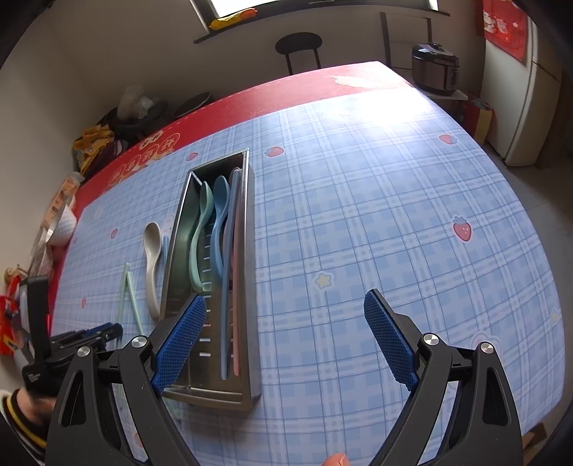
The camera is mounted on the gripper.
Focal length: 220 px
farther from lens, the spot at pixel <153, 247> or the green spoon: The spot at pixel <153, 247>.
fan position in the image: No fan in view.
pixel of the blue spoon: <219, 229>
